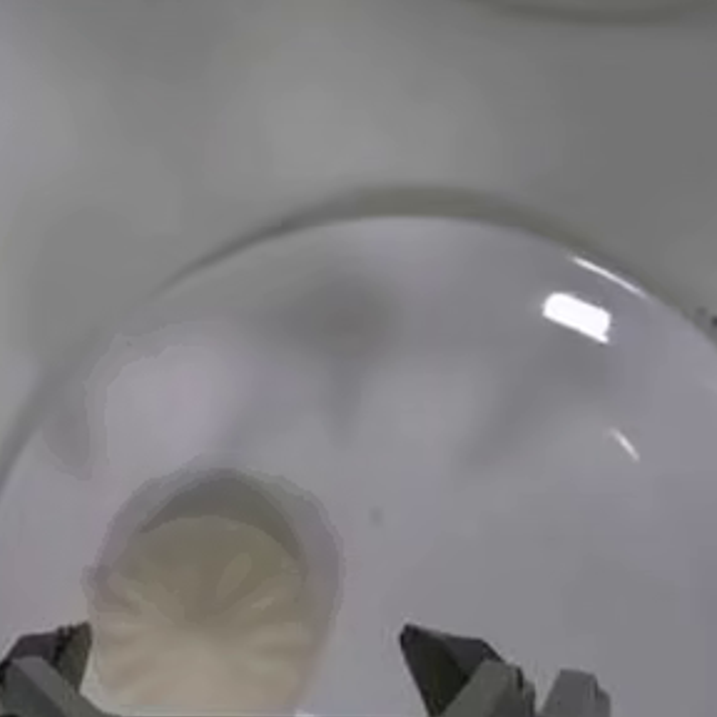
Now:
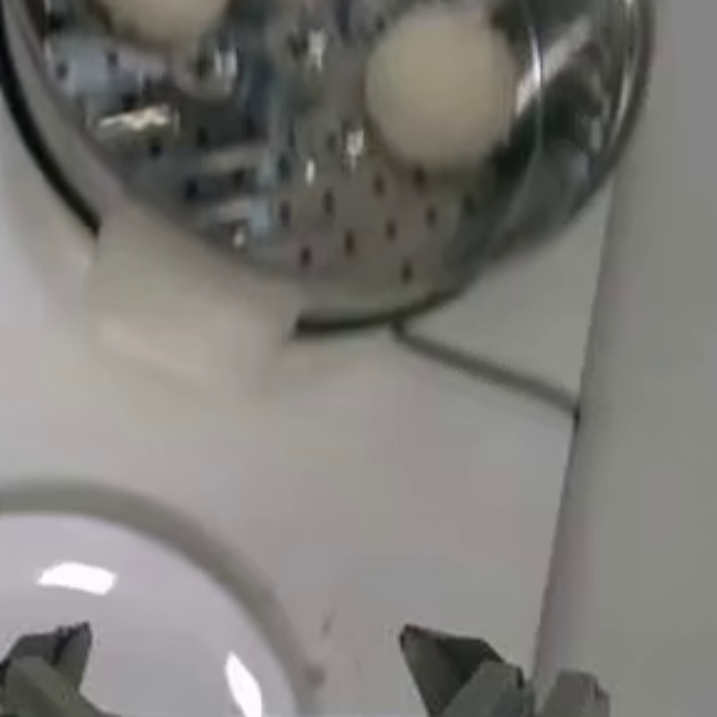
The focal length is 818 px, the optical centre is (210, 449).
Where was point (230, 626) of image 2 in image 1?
[671, 382]
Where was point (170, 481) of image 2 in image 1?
[540, 177]
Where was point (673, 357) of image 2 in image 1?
out of view
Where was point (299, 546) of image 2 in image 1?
out of view
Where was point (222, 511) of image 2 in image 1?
[627, 213]
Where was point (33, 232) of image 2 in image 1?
out of view
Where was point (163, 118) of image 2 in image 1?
out of view
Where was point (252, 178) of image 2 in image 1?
out of view
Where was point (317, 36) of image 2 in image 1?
out of view
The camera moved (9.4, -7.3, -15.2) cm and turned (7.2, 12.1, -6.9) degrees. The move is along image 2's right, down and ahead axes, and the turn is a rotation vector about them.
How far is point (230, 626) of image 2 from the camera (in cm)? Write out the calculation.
Same point in image 1: (671, 382)
Lens distortion: small
With the camera's turn undone = (671, 382) rotated by (-7.2, -12.1, 6.9) degrees = (464, 528)
Shift in x = 464 - 230 = 234 px
Pixels from centre = 464 - 210 = 254 px
Depth = (focal length * move right - pixels from centre * move ahead) / shift = (818 * 9.4 - 254 * (-15.2)) / 234 = (7689.2 - (-3860.8)) / 234 = 11550 / 234 = 49.4 cm
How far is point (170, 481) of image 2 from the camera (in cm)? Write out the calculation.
Same point in image 1: (540, 177)
Lens distortion: small
With the camera's turn undone = (540, 177) rotated by (-7.2, -12.1, 6.9) degrees = (367, 328)
Shift in x = 367 - 170 = 197 px
Pixels from centre = 367 - 210 = 157 px
Depth = (focal length * move right - pixels from centre * move ahead) / shift = (818 * 9.4 - 157 * (-15.2)) / 197 = (7689.2 - (-2386.4)) / 197 = 10075.6 / 197 = 51.1 cm
